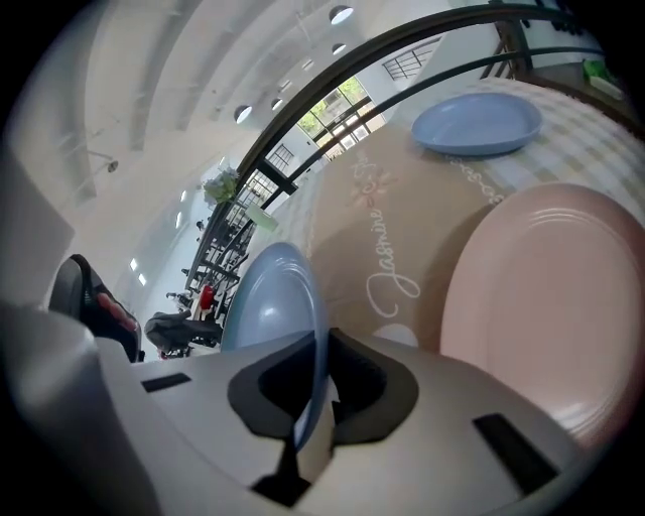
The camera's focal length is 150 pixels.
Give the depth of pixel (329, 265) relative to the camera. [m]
0.260 m
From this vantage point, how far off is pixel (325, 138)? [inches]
258.7 in
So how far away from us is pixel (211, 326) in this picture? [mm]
1156 mm
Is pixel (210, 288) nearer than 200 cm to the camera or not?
yes
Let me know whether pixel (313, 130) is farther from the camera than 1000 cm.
no
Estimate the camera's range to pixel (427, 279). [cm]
14.4 cm
